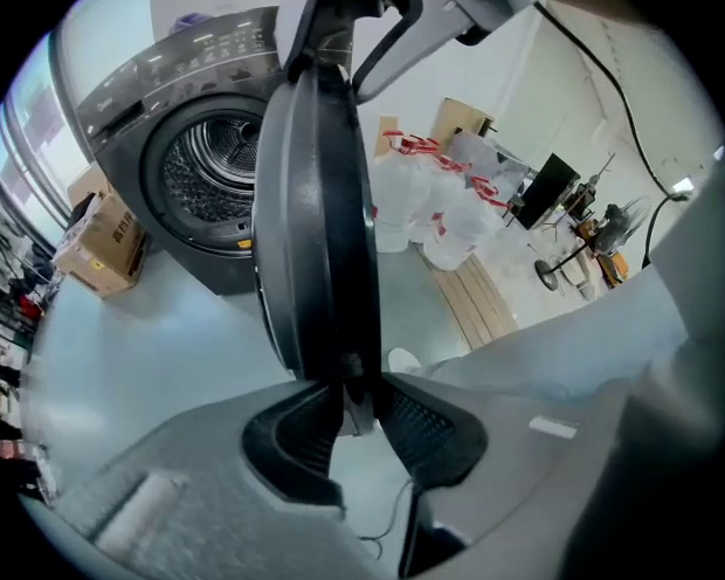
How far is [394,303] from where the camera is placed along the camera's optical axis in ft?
2.66

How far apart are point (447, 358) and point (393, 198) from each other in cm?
73.8

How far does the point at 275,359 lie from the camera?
62.8cm

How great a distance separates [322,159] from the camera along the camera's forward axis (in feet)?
0.20

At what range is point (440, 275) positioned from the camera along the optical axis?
0.99 m

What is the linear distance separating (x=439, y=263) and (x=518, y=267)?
121.7 cm

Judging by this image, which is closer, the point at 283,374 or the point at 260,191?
the point at 260,191

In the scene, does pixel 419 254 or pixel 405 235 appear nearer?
pixel 405 235

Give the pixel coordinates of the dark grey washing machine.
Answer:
(208,167)

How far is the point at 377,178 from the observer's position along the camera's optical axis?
2.055 ft

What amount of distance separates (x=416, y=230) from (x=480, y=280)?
58.0 centimetres

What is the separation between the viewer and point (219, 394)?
518mm

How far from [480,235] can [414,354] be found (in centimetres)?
63.6

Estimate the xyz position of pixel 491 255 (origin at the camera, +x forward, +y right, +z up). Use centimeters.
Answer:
(139.6, 118.4, 31.5)

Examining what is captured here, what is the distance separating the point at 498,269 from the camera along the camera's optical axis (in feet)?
4.35

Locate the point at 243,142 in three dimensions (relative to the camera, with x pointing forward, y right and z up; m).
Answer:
(0.554, -0.529, 0.664)

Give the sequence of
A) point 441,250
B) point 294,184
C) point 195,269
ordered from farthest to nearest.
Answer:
point 441,250 > point 195,269 > point 294,184

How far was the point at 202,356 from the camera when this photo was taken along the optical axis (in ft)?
1.86
